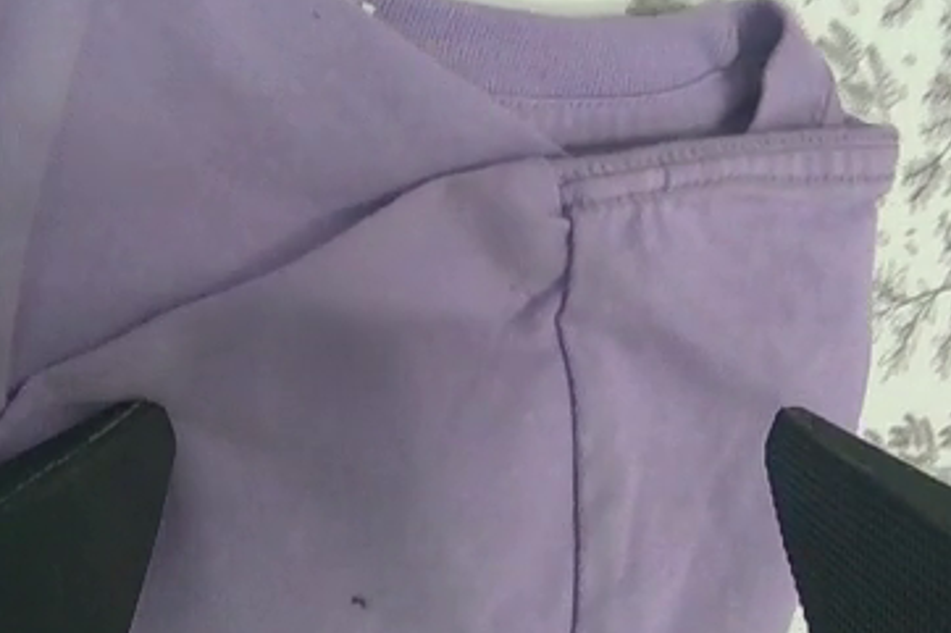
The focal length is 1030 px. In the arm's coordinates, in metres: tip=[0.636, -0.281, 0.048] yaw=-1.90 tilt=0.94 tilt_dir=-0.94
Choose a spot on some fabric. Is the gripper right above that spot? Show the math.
Fabric: pixel (474, 290)
Spot straight below the gripper: (368, 393)
Offset right in the picture ~ 0.020 m
Offset up in the picture ~ 0.015 m
Picture right, in the arm's axes = (cos(yaw), sin(yaw)) = (cos(-1.90), sin(-1.90)) = (-0.323, -0.946)
Picture up, in the arm's axes = (-sin(yaw), cos(yaw)) = (0.946, -0.323)
Move = offset right * picture right + offset up * picture up = 0.020 * (-0.323, -0.946) + 0.015 * (0.946, -0.323) = (0.008, -0.024) m
Goal = tip + move = (0.636, -0.281) + (0.008, -0.024) = (0.644, -0.305) m
Length of the move = sqrt(0.008**2 + (-0.024)**2) = 0.025 m
Lined up (within 0.02 m)? 0.025 >= 0.02, so no
